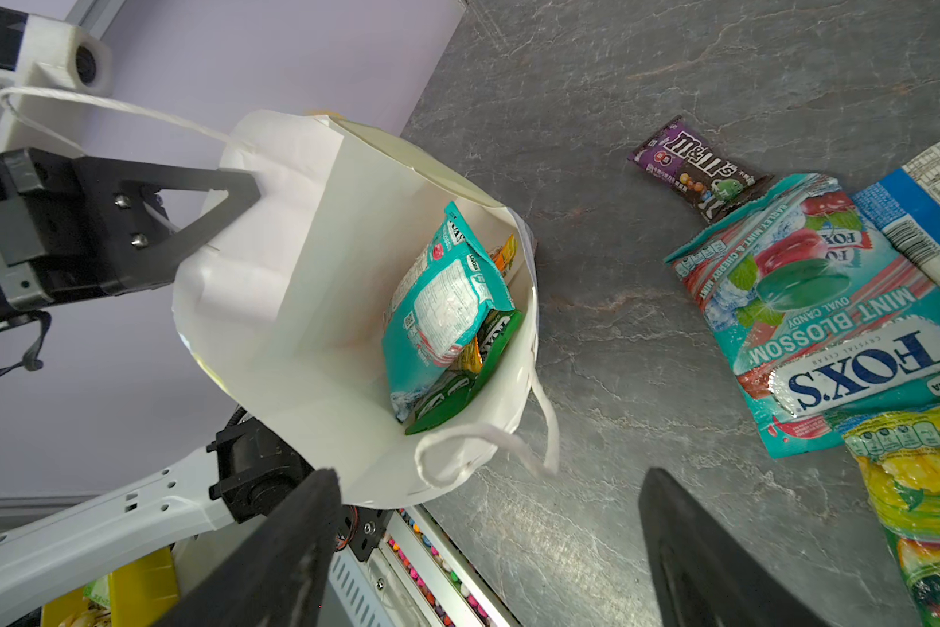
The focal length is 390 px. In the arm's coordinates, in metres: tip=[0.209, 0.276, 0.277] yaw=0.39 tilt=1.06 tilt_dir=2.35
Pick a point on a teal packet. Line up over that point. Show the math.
Teal packet: pixel (443, 308)
Where the gripper would land: (683, 492)
Gap right in the image: about -0.119 m
Gap up in the image: about 0.113 m
Image right, in the arm's axes = (cos(yaw), sin(yaw)) = (cos(0.39), sin(0.39)) = (0.925, 0.380)
Image up, in the arm's axes = (-sin(yaw), cos(yaw)) = (-0.380, 0.925)
Move = gap right * image right + gap up * image up = -0.119 * (0.925, 0.380) + 0.113 * (-0.380, 0.925) = (-0.153, 0.059) m
New position = tip + move = (0.209, 0.276) + (-0.153, 0.059) = (0.056, 0.335) m
Length of the move = sqrt((-0.153)^2 + 0.059^2) = 0.164 m
Lined up before the move (within 0.02 m)? 0.164 >= 0.02, so no
